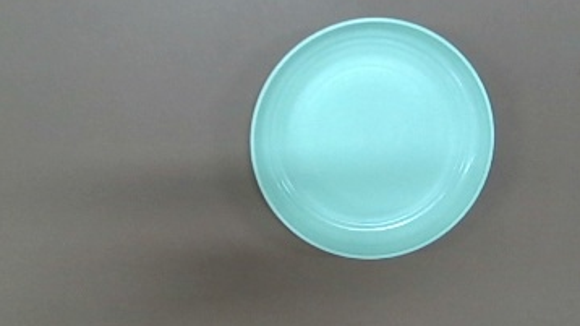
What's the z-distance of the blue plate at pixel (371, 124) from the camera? The depth is 52.4 cm.
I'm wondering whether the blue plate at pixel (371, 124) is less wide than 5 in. no
